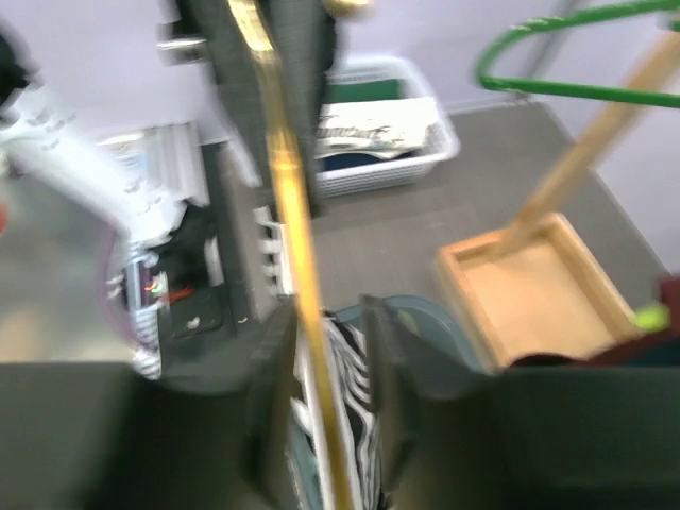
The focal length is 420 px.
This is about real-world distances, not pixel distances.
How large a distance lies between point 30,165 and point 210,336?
0.305 metres

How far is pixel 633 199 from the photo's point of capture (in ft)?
2.494

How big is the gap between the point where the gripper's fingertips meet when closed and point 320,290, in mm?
518

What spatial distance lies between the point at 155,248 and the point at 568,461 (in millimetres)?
537

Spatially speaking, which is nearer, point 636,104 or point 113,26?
point 636,104

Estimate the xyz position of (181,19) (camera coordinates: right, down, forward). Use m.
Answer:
(-0.071, -0.104, 0.183)

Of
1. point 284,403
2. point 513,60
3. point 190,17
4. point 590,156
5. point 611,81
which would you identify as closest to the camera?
point 284,403

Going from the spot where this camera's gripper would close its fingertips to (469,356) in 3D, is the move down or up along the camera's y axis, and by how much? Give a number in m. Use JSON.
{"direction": "down", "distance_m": 0.117}

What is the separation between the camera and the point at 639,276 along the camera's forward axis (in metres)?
0.713

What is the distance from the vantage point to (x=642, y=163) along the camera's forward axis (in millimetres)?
730

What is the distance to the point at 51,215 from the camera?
66.1 cm

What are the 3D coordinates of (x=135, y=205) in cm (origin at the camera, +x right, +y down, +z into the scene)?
(-22.8, -5.4, 45.7)

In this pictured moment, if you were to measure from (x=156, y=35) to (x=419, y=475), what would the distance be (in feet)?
2.413

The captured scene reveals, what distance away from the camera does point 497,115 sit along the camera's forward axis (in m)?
0.874

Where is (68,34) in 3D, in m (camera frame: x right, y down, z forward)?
(-0.392, -0.316, 0.592)

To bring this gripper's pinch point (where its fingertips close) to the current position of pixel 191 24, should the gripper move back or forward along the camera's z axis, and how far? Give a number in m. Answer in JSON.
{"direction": "forward", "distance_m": 0.027}

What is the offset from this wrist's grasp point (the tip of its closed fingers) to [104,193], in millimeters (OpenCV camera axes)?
(-247, -82, 285)

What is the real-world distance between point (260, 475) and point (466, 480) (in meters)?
0.043

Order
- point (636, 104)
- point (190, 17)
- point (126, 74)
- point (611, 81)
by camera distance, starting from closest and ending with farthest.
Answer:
point (190, 17), point (636, 104), point (126, 74), point (611, 81)

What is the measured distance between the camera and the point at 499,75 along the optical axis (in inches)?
35.47

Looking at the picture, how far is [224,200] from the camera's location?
714 mm

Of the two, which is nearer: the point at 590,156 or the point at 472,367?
the point at 590,156

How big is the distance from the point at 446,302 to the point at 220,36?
56.9 centimetres

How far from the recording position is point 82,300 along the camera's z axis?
0.599m

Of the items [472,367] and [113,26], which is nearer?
[472,367]

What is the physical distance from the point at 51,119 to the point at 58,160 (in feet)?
0.124

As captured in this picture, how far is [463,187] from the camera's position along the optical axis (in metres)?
0.769
